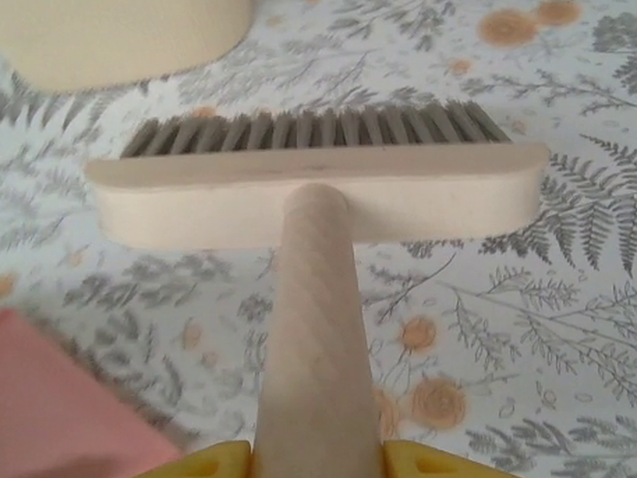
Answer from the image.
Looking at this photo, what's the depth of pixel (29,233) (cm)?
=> 36 cm
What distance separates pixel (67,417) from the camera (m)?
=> 0.29 m
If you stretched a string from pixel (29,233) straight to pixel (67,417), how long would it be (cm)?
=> 13 cm
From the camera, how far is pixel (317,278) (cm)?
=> 12 cm
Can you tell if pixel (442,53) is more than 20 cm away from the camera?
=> Yes
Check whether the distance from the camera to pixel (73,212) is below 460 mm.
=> Yes
